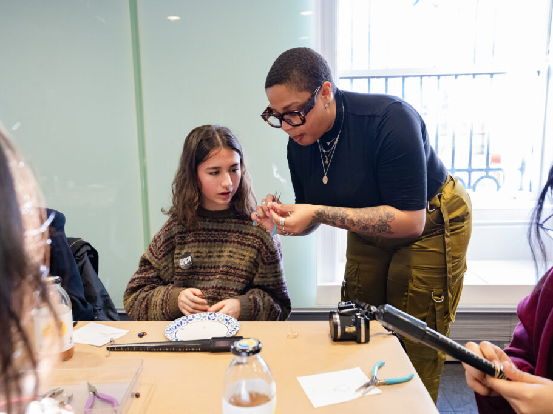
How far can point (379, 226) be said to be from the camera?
57.2 inches

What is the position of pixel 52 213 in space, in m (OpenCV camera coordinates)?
(-0.90, 0.02, 1.64)

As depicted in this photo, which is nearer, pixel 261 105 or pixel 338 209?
pixel 338 209

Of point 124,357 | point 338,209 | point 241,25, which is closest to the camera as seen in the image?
point 124,357

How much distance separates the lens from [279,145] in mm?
2528

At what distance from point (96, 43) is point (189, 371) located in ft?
7.22

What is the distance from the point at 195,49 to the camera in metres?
2.44

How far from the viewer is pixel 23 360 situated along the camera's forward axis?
0.53 meters

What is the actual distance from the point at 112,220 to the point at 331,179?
5.42 feet

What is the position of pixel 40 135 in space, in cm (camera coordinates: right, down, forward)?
(-149, -45, 257)

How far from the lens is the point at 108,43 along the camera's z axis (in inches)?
97.2

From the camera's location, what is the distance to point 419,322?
732mm

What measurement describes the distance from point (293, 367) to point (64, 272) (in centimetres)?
104

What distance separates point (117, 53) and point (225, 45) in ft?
2.17

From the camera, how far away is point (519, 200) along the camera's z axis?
2965mm

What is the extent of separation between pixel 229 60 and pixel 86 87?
90 centimetres

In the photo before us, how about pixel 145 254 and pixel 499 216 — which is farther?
pixel 499 216

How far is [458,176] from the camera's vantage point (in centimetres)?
303

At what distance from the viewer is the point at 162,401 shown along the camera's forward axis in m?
0.90

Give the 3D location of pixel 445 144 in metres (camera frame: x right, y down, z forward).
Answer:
(1.21, -0.45, 2.95)

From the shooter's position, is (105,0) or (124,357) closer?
(124,357)

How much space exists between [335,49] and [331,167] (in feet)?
3.88

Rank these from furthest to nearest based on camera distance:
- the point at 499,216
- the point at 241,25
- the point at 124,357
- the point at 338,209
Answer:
the point at 499,216
the point at 241,25
the point at 338,209
the point at 124,357
